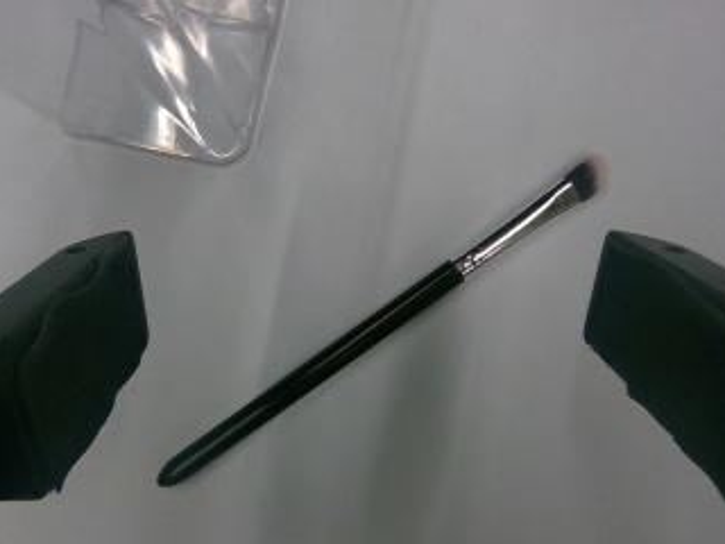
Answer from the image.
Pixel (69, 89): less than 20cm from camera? Yes
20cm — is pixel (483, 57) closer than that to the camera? Yes
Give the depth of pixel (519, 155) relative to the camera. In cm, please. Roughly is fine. 15
